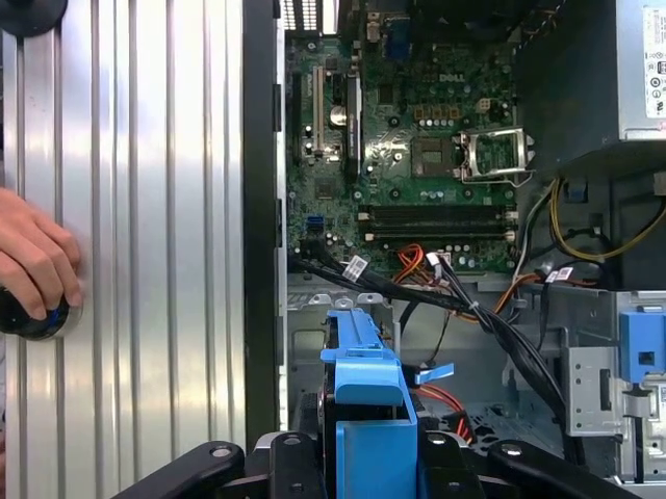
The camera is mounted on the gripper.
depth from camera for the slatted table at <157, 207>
43.6cm
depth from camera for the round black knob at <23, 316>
37.9cm
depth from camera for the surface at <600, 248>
42.9cm
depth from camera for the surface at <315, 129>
40.9cm
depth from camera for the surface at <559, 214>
43.4cm
